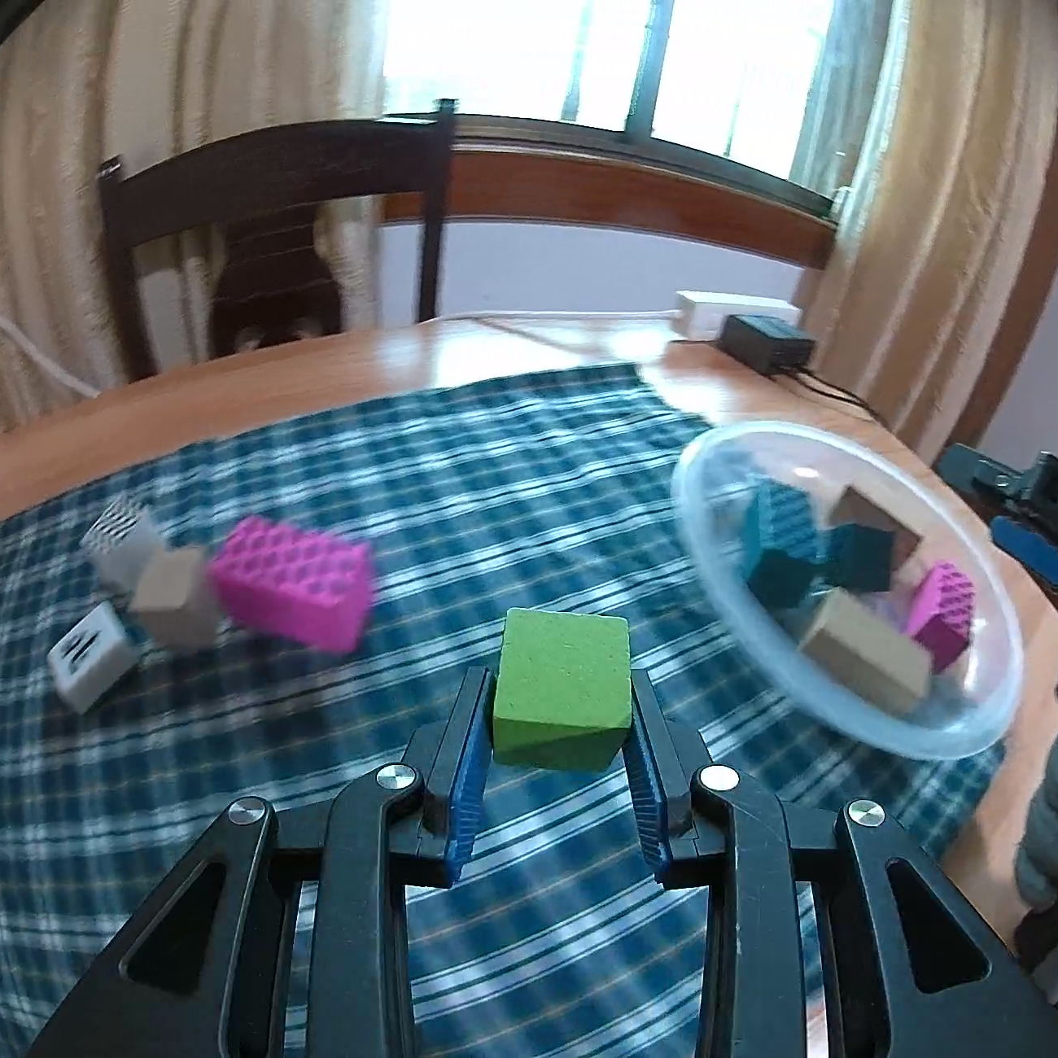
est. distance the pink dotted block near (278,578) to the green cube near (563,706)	12.0 centimetres
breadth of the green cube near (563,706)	2.9 centimetres
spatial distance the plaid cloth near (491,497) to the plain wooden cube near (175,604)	15.8 centimetres
